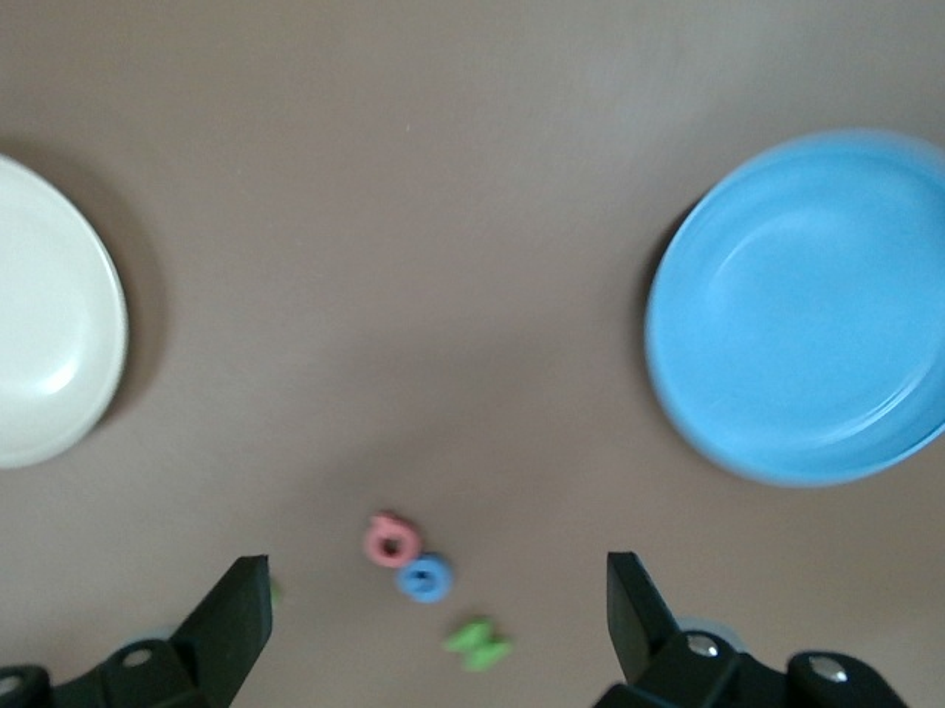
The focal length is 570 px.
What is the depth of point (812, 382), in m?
0.349
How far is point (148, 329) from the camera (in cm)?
37.8
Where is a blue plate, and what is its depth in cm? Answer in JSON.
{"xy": [805, 310], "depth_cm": 34.4}
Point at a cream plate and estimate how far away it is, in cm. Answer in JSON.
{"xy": [46, 339], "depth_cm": 37.3}
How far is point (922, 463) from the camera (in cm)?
36.1
